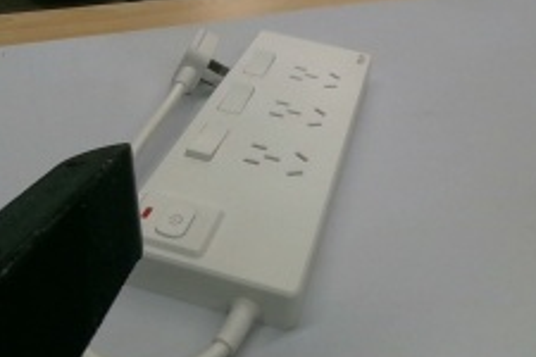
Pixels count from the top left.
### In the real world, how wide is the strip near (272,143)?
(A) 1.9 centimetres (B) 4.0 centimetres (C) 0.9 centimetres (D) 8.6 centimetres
D

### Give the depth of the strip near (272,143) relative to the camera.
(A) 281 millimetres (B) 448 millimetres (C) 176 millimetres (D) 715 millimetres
A

